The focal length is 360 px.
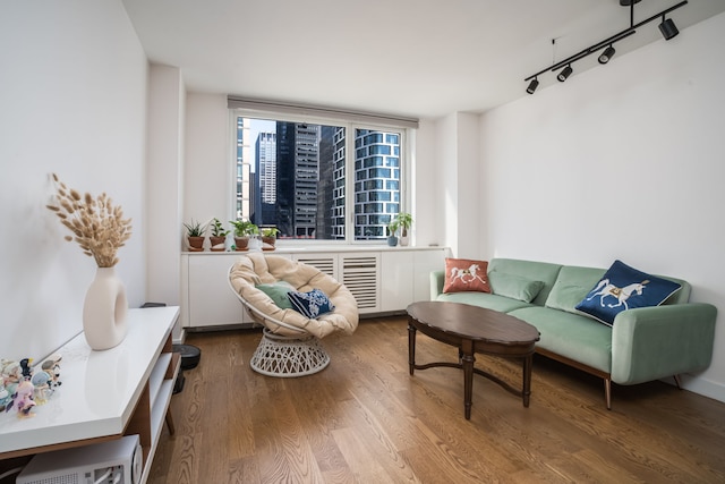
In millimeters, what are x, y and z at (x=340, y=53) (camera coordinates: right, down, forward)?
(-181, -1542, 2984)

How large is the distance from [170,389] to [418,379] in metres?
1.66

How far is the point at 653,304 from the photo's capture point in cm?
243

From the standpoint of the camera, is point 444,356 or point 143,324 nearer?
point 143,324

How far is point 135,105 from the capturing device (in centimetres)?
272

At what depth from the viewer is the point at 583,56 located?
2.82 meters

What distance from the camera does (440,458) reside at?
1.74 meters

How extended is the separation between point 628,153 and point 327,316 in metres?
2.74

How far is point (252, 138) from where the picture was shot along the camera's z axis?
4.32 metres

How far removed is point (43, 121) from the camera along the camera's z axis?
137 cm

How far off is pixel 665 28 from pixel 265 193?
12.5 feet

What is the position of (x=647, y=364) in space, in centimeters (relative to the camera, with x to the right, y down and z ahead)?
(174, 75, 222)

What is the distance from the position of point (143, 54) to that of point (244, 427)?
2934 millimetres

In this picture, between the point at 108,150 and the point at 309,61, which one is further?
the point at 309,61

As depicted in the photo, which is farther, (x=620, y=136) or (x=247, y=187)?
(x=247, y=187)

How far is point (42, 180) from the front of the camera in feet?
4.53

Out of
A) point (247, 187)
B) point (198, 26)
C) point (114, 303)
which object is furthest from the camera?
point (247, 187)

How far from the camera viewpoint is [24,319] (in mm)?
1260

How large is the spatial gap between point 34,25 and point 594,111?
3.76 metres

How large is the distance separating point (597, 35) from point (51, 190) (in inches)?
137

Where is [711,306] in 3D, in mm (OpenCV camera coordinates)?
(2305, 426, 2400)

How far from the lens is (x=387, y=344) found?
350 cm

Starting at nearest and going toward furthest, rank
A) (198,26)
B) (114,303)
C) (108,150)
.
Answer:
(114,303), (108,150), (198,26)
